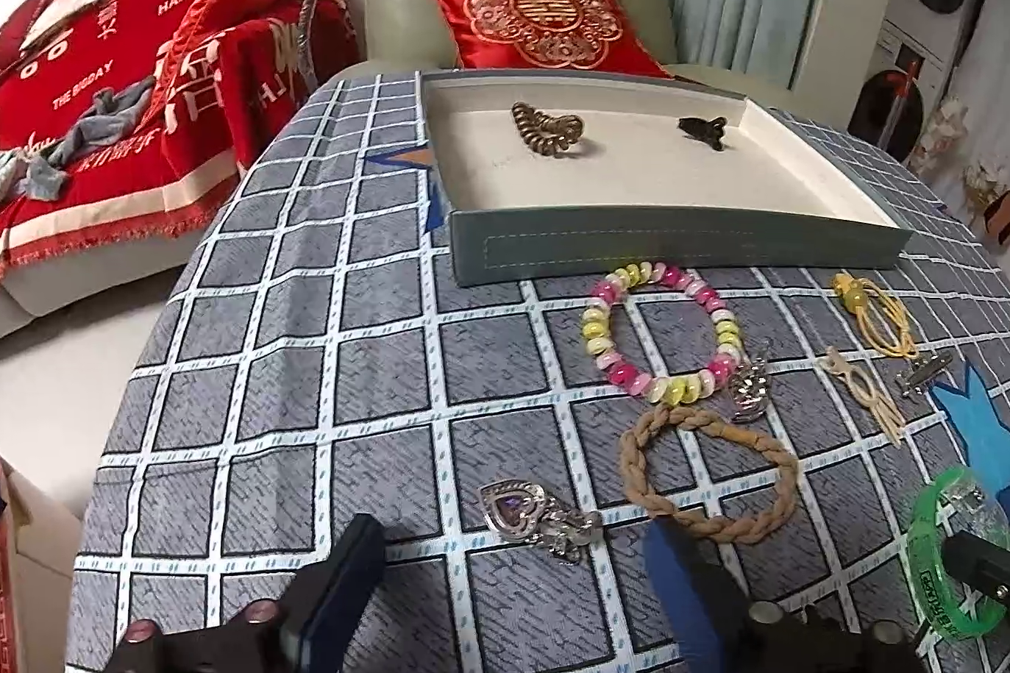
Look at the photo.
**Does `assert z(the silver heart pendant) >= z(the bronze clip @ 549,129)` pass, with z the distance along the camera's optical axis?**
no

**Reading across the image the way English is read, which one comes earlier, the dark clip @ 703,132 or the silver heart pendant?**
the silver heart pendant

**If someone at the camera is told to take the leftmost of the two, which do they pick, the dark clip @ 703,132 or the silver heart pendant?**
the silver heart pendant

